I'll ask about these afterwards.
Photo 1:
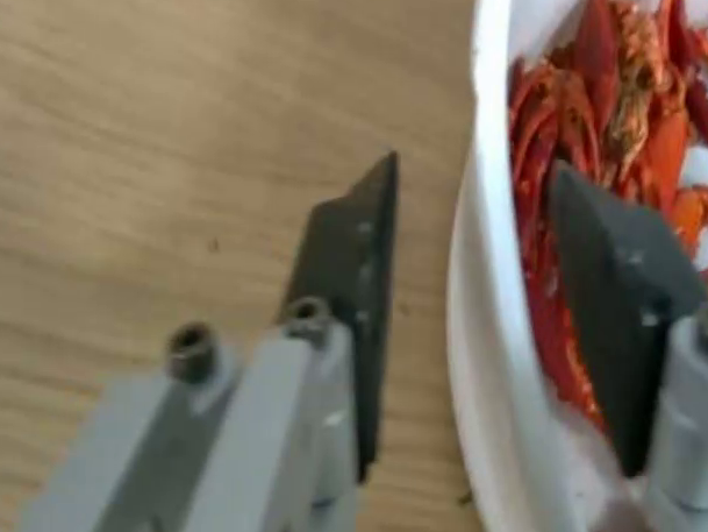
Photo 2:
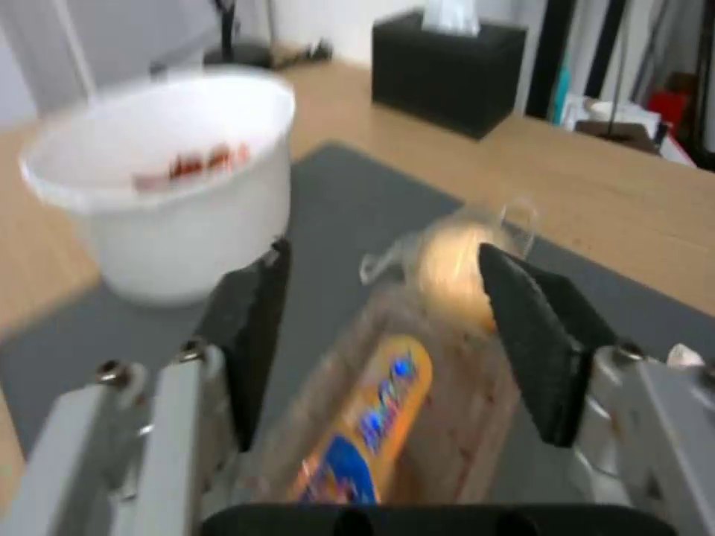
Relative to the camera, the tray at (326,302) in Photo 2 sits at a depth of 0.325 m.
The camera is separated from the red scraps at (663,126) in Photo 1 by 0.178 m.
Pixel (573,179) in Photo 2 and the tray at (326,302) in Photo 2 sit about 0.324 m from each other.
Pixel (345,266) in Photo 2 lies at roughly 0.354 m from the camera.
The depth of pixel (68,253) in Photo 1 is 0.169 m.
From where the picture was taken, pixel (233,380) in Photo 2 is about 0.084 m away.
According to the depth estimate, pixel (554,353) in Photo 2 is 0.089 m from the camera.
